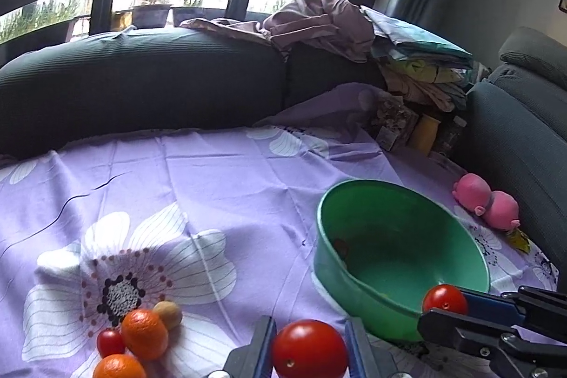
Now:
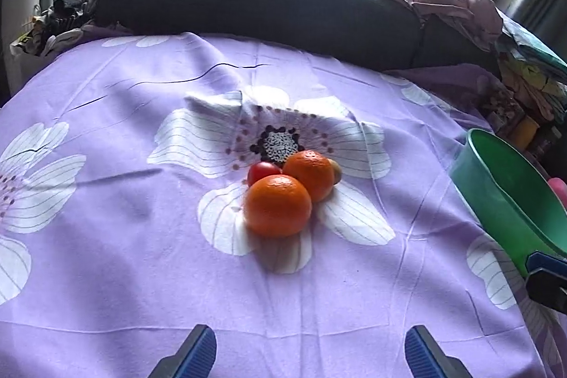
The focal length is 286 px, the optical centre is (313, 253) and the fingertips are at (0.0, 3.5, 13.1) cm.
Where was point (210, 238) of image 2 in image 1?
out of view
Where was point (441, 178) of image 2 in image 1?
[294, 273]
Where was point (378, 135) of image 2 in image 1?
[218, 243]
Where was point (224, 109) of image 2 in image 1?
[67, 273]
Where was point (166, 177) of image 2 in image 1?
[36, 375]
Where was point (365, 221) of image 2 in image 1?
[212, 359]
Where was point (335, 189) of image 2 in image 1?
[180, 329]
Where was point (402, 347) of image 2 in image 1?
out of view
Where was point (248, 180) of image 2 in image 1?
[99, 351]
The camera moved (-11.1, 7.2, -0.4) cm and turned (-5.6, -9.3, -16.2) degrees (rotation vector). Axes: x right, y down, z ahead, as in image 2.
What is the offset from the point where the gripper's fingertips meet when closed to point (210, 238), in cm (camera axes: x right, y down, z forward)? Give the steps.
Match in image 1: out of view, so can't triangulate
Depth: about 17.0 cm
Right of the camera: about -6.4 cm
Down from the camera: about -1.0 cm
From the fingertips = (right, down, depth) - fingertips = (-6.4, -1.0, 17.0) - (0.0, 3.5, 13.1) = (-6.4, -4.5, 3.9) cm
Between the fingers? no
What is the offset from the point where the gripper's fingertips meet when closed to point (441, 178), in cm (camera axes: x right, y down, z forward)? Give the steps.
Match in image 1: (294, 273)
Lens distortion: too large to triangulate
Depth: about 27.4 cm
Right of the camera: about 13.5 cm
Down from the camera: about -7.9 cm
From the fingertips = (right, down, depth) - fingertips = (13.5, -7.9, 27.4) - (0.0, 3.5, 13.1) = (13.5, -11.4, 14.3) cm
Between the fingers? no
